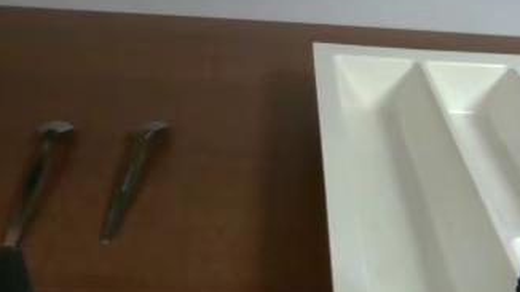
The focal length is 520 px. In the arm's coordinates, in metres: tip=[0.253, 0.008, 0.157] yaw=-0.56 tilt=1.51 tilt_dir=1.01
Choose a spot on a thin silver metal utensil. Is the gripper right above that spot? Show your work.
Thin silver metal utensil: at (56, 130)
Going straight down, the gripper lands: below the image
Offset right in the image ≈ -0.166 m
Offset up in the image ≈ 0.272 m
Image right, in the arm's axes = (cos(yaw), sin(yaw)) = (cos(-0.56), sin(-0.56)) = (0.847, -0.531)
Image up, in the arm's axes = (-sin(yaw), cos(yaw)) = (0.531, 0.847)
Move = offset right · image right + offset up · image up = -0.166 · (0.847, -0.531) + 0.272 · (0.531, 0.847) = (0.004, 0.319) m
Goal = tip + move = (0.253, 0.008) + (0.004, 0.319) = (0.257, 0.327) m
Length of the move = √(0.004² + 0.319²) = 0.319 m
Lined up (within 0.02 m)? 0.319 ≥ 0.02, so no
